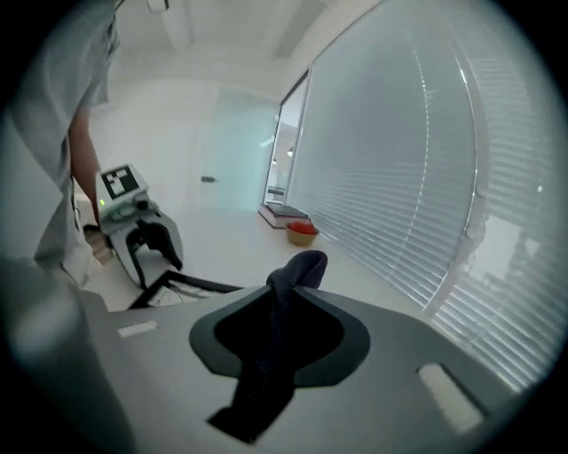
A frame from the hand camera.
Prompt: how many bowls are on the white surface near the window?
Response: just one

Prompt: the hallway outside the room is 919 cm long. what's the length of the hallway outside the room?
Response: 919 cm

Prompt: distance camera the cloth seen at <287, 292>
Reply in plain English.
Response: Its depth is about 10.2 cm.

Prompt: i need the depth for pixel <199, 255>
Reply in plain English.
Response: Around 25.3 cm.

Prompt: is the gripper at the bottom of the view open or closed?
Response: it looks closed on a dark piece of fabric.

Prompt: Is pixel <398, 181> farther from the camera than pixel <356, 155>, or is it the other way around? Reply in plain English.
Response: Pixel <356, 155>.

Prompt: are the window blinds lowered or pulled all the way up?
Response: lowered

Prompt: How far is pixel <216, 109> from me, looking through this camera? Reply in plain English.
Response: Somewhere near 131.7 cm.

